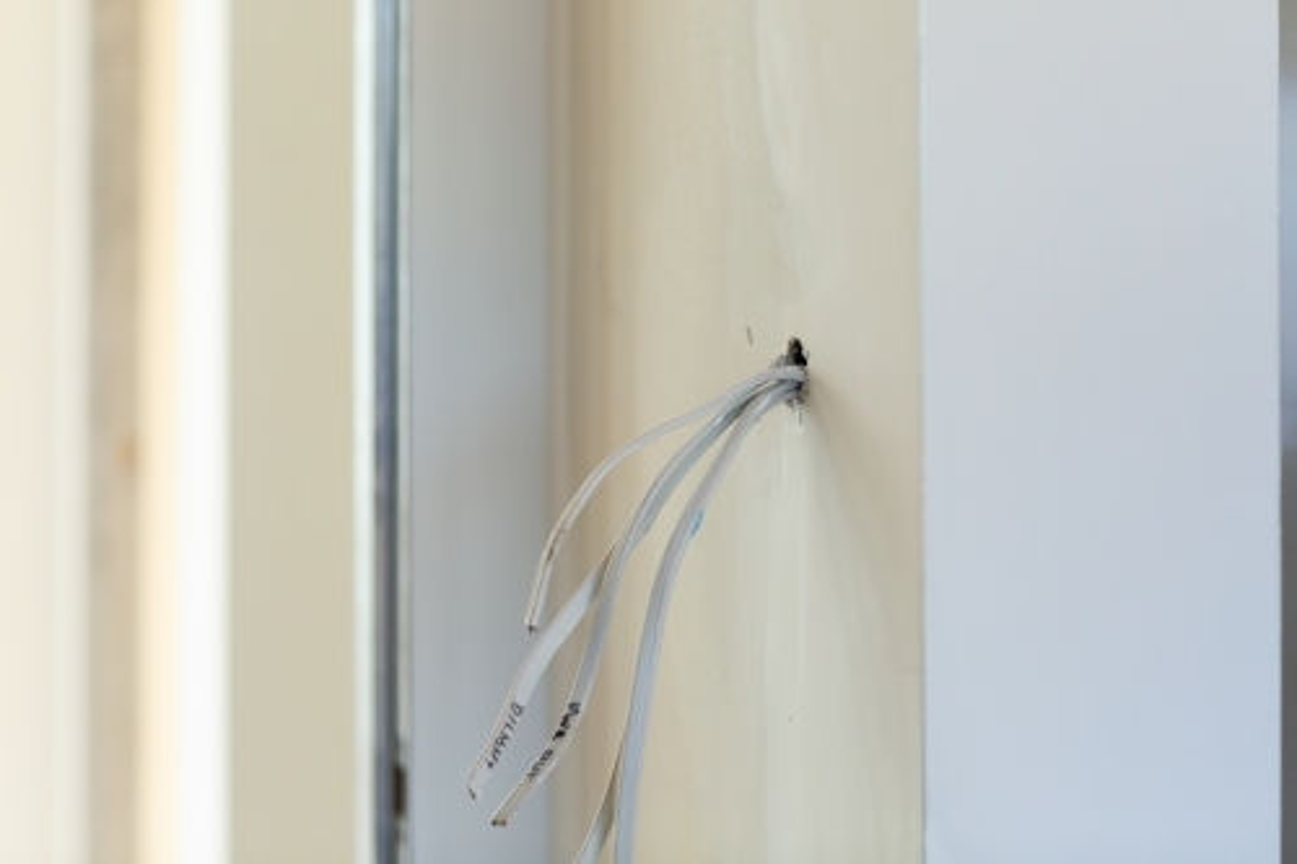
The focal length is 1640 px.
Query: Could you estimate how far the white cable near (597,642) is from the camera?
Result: About 713 millimeters.
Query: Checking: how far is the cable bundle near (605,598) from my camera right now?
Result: I'd estimate 710 millimeters.
